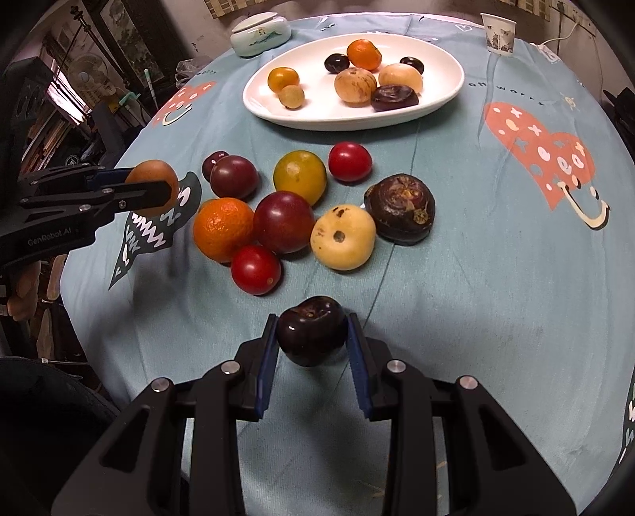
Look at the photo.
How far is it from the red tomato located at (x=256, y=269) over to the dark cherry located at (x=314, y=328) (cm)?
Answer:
Approximately 5.9 cm.
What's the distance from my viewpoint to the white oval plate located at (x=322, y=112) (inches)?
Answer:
Approximately 8.4 in.
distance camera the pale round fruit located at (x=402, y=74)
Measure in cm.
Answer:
Roughly 17.4 cm from the viewpoint.
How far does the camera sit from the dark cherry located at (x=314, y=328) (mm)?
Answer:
It's roughly 99 mm from the lens.
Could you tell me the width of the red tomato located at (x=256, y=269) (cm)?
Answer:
Around 3.1 cm across.
